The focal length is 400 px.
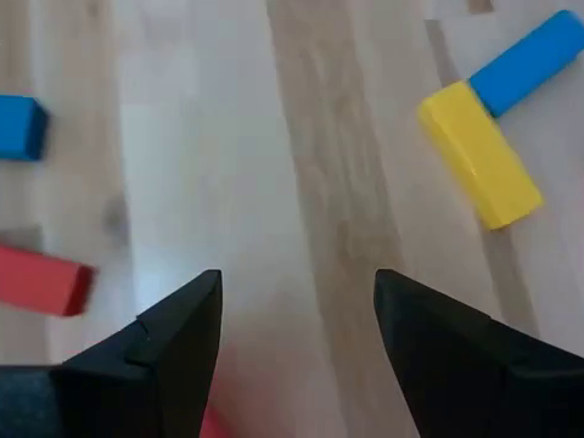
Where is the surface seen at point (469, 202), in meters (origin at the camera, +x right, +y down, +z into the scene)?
(0.092, -0.008, 0.214)

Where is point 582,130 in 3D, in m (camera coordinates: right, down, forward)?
(0.160, -0.049, 0.230)

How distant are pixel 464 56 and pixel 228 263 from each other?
17.7 cm

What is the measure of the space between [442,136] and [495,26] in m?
0.09

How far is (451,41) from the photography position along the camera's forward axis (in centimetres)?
23.3

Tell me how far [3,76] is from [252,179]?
14.5 centimetres

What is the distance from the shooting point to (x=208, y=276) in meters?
0.10

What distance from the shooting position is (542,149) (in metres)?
0.23

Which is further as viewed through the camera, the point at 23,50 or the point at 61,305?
the point at 23,50

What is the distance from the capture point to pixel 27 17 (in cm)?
20.6

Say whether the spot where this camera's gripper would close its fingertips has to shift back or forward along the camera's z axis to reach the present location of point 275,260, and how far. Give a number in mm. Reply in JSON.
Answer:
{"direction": "forward", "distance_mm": 86}

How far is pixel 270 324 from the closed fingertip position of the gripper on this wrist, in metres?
0.09

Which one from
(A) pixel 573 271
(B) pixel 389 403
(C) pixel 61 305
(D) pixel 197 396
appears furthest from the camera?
(A) pixel 573 271

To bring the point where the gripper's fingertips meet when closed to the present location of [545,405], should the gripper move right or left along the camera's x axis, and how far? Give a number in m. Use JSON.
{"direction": "right", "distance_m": 0.030}

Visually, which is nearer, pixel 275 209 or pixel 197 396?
pixel 197 396

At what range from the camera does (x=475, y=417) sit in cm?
6.4

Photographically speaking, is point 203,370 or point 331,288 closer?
point 203,370

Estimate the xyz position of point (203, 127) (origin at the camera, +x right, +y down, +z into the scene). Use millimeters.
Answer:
(-47, -48, 205)

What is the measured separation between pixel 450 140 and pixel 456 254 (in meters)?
0.06

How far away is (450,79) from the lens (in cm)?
22.8

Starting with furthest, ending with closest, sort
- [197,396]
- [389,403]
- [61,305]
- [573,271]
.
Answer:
[573,271]
[389,403]
[61,305]
[197,396]

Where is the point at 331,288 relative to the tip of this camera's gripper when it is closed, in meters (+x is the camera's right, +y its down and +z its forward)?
(0.018, 0.014, 0.086)

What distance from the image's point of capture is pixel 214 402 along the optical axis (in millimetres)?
179

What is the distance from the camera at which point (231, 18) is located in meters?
0.22

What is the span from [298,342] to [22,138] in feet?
0.54

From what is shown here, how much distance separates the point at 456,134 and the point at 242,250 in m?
0.12

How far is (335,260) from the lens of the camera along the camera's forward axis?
19.9cm
